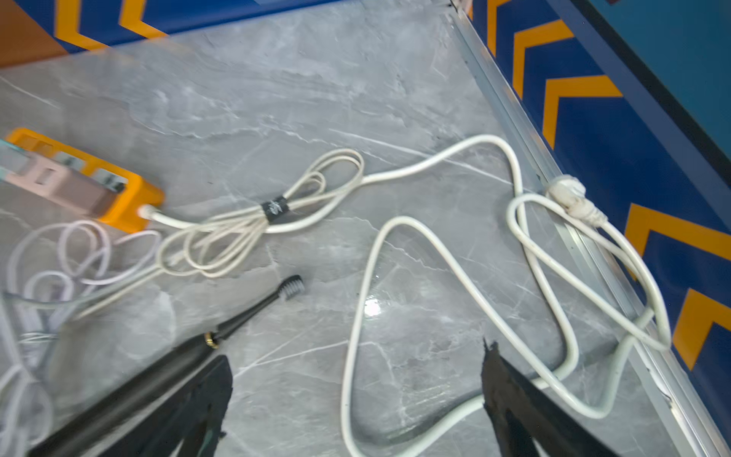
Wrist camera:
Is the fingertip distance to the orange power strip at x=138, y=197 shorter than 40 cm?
Yes.
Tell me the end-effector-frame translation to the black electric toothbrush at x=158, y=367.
Shift 157 mm to the left, 96 mm down and 68 mm forward.
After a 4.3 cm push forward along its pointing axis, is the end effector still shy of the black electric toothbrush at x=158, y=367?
Yes.
